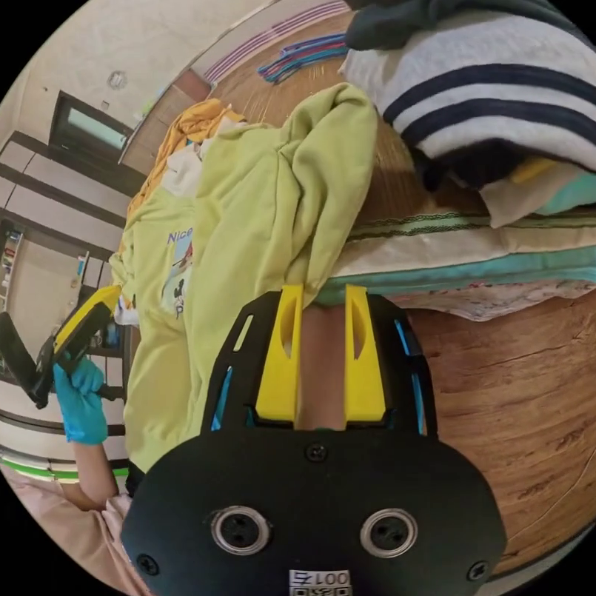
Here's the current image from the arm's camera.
Operator: Please tell me the depth of the spot at pixel (360, 393) as seen from the camera. Use cm.
Robot: 6.4 cm.
Operator: How far would I have to move to get from the spot at pixel (360, 393) to the spot at pixel (377, 373) in a straight line (cm)?
Robot: 1.1 cm.
Operator: The spot at pixel (177, 368) closer than the spot at pixel (150, 247)? Return a boolean.
Robot: True
Operator: Between the spot at pixel (377, 373) and the spot at pixel (250, 159), which is nearer the lens?
Robot: The spot at pixel (377, 373).
Operator: 26 cm: is the spot at pixel (138, 276) farther than that from the camera? Return a boolean.
Robot: True
Operator: How far from the camera would you say the spot at pixel (258, 370) is (cm)?
Robot: 7.4 cm.
